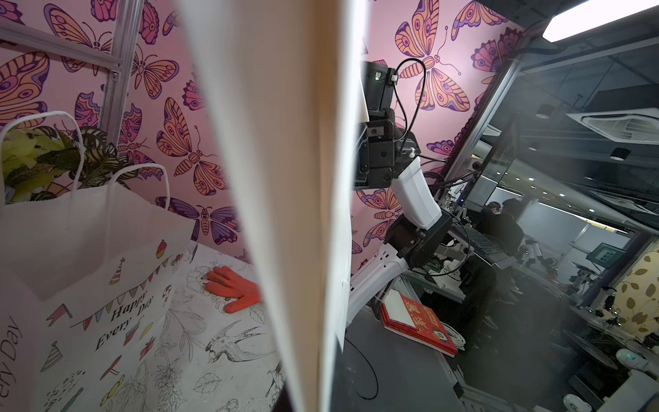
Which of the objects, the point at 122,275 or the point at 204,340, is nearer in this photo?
the point at 122,275

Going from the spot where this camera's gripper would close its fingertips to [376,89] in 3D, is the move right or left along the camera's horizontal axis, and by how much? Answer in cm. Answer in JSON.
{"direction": "right", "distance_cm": 7.3}

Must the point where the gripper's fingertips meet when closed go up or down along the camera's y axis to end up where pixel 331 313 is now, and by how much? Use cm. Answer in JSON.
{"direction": "up", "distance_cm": 2.4}

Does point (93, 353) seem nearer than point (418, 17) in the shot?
Yes

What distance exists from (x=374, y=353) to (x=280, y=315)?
0.731 m

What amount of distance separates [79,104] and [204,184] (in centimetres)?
34.3

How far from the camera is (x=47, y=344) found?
0.673ft

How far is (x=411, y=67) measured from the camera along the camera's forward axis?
25.20 inches

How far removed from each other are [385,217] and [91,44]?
90.3 centimetres

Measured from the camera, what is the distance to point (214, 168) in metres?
0.724

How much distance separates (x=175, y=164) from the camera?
2.374 ft

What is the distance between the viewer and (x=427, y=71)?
2.102 feet

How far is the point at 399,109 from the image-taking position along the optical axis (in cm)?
67.0

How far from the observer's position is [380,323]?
0.779 meters

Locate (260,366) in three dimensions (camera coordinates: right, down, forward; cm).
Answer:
(-12.5, 33.1, 49.6)

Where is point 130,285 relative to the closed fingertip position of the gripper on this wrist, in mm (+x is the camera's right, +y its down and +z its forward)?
(-236, 48, 195)

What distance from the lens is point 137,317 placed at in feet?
1.060

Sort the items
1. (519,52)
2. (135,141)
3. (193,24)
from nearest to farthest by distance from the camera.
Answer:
(193,24), (519,52), (135,141)

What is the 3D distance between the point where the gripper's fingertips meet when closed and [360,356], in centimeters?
64.0

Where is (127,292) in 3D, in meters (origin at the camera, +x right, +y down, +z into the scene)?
(-0.239, 0.106, 0.289)

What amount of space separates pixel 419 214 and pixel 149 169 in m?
0.787

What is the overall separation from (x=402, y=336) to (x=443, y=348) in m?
0.137

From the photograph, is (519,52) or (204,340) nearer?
(204,340)

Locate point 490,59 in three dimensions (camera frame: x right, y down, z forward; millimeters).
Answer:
(469, -362, 628)

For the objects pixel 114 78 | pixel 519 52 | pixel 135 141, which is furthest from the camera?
pixel 135 141

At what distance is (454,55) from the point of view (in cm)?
62.9

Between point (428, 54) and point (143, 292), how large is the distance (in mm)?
796
